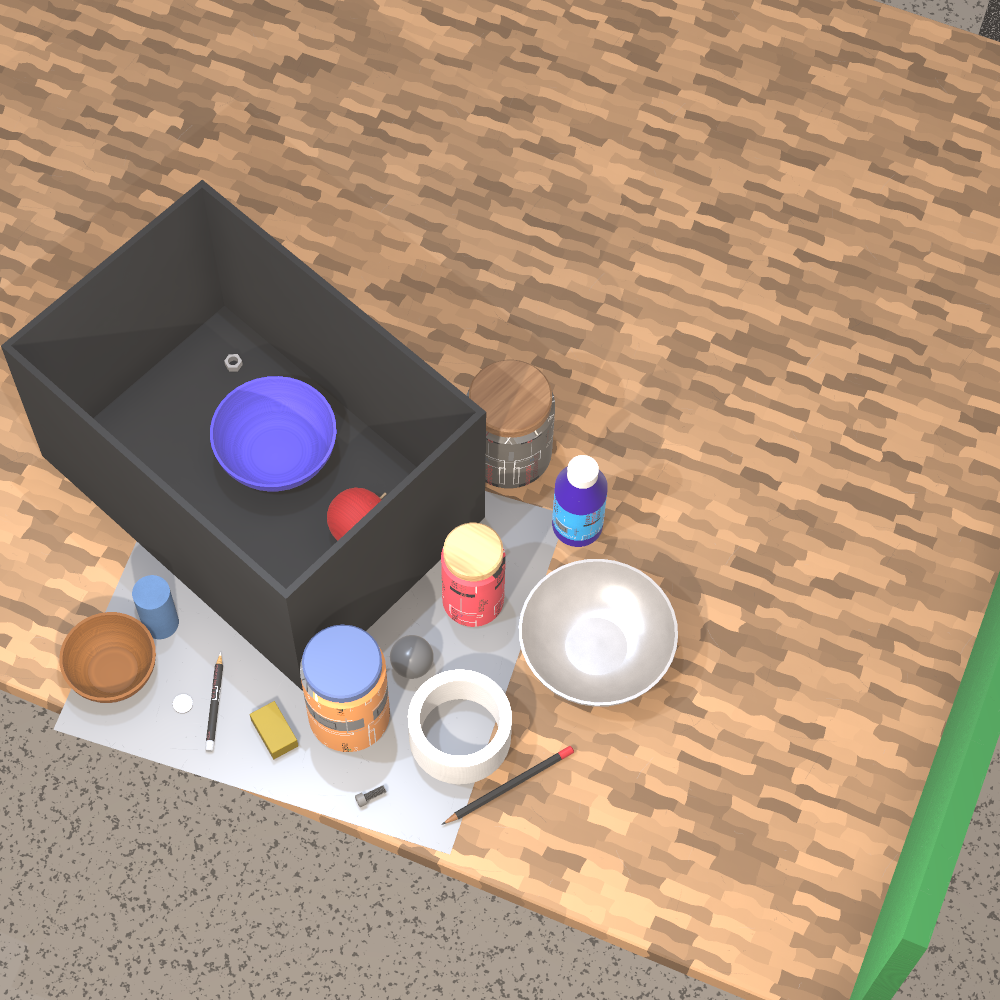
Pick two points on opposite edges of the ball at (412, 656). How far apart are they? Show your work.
True size ≈ 4.1 cm
Edges: (412, 635), (412, 678)
Apparent size = 678 − 635 = 43 px
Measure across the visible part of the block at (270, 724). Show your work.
True size ≈ 5.0 cm
Edges: (261, 708), (286, 752)
Apparent size = √((286 − 261)² + (752 − 708)²) = 51 px
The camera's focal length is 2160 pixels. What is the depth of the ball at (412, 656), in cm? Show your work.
Depth = focal length × true size / apparent size = 2160 × 4.1 / 43 = 206.0 cm
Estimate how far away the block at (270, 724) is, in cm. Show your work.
Depth = focal length × true size / apparent size = 2160 × 5.0 / 51 = 211.8 cm
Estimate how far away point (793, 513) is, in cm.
220.1
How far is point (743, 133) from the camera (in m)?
2.415
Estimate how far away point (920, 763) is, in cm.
208.0
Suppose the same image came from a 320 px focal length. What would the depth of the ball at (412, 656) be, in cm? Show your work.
Depth = focal length × true size / apparent size = 320 × 4.1 / 43 = 30.5 cm
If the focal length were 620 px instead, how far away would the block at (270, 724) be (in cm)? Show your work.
Depth = focal length × true size / apparent size = 620 × 5.0 / 51 = 60.8 cm
